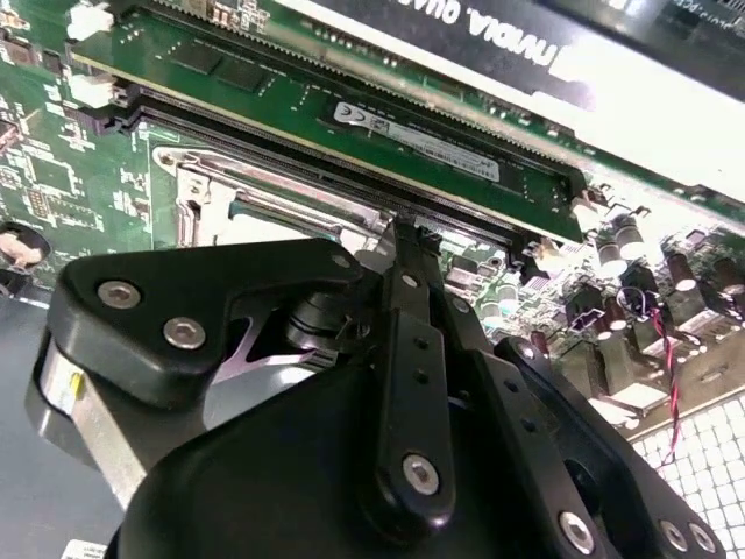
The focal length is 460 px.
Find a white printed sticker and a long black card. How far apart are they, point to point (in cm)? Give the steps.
White printed sticker: pixel (419, 134), depth ~ 12.7 cm
Long black card: pixel (652, 29), depth ~ 5.7 cm
Difference across the image ~ 2.3 cm
Depth difference = 12.7 - 5.7 = 7.0 cm
Distance = sqrt(difference across the image**2 + depth difference**2) = sqrt(2.3**2 + 7.0**2) = 7.4 cm
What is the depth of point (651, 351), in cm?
18.0
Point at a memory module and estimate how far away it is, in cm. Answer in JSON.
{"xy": [291, 93], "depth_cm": 12.0}
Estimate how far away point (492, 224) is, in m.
0.163
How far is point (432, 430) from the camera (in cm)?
7.0
